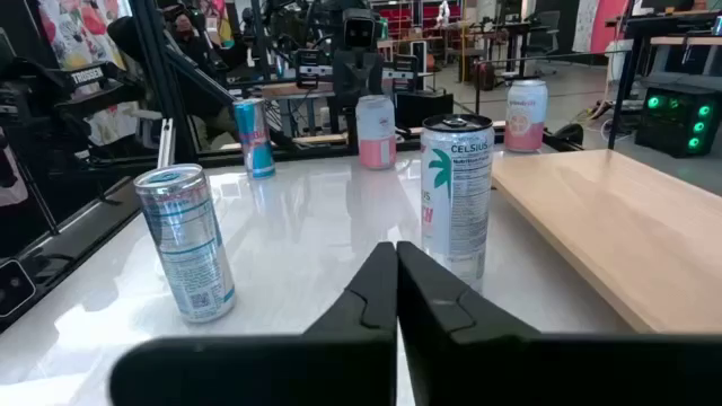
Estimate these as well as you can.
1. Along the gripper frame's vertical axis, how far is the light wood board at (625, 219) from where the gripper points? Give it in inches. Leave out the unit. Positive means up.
-3.2
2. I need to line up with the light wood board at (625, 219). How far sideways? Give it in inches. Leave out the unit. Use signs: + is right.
+9.6
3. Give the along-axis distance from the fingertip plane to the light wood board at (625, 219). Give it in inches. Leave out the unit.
8.8
